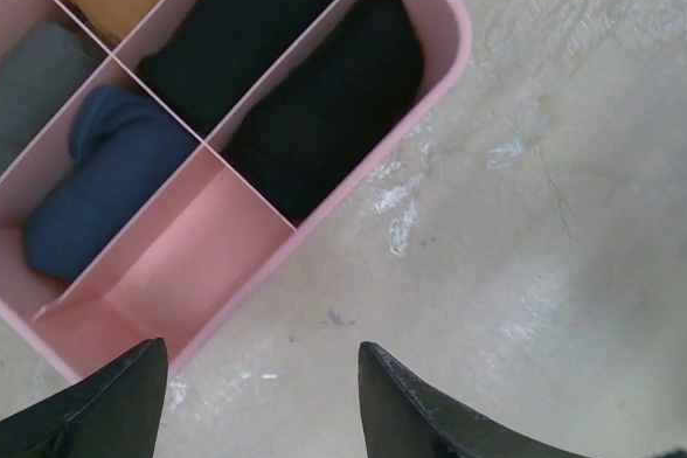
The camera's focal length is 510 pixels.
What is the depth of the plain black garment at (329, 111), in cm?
23.7
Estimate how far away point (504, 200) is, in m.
0.296
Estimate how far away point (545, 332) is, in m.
0.300
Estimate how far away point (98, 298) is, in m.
0.299
